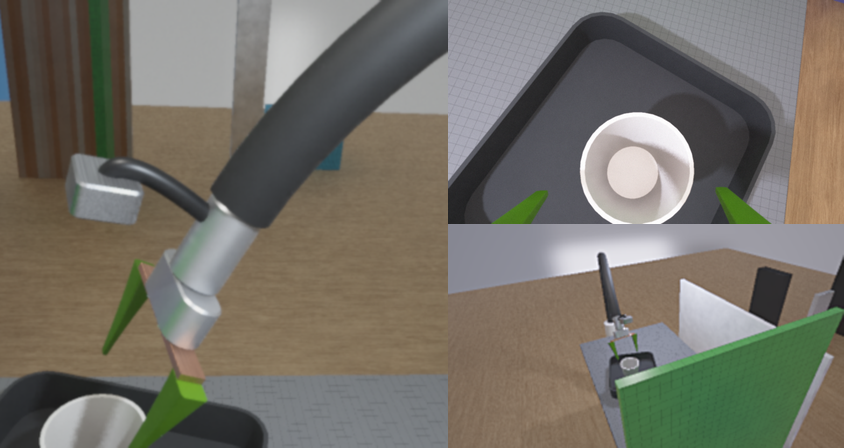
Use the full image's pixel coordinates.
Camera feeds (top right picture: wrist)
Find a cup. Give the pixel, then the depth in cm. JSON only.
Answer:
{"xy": [636, 169], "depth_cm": 27.4}

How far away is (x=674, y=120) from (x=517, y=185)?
0.573 feet

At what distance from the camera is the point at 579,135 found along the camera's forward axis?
0.924 ft

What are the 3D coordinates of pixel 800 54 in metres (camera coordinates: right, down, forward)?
(0.196, -0.074, 0.338)

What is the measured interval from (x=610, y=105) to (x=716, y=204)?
15.4 cm

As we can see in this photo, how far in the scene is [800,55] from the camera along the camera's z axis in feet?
1.11

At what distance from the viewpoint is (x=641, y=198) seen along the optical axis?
261 millimetres

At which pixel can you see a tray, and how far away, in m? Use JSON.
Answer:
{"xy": [598, 92], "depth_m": 0.296}

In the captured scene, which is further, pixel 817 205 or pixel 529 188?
pixel 817 205

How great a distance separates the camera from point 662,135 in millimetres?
225

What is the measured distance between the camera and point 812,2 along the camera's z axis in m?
1.25

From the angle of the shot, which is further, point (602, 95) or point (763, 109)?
point (602, 95)

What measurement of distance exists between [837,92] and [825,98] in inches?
2.71

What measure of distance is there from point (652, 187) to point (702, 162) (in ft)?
0.20

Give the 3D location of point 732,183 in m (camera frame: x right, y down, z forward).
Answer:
(0.090, 0.074, 0.276)

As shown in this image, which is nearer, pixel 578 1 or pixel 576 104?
pixel 576 104

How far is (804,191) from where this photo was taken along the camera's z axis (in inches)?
39.74

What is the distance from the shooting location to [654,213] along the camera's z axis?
0.20 m

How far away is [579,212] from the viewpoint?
262mm
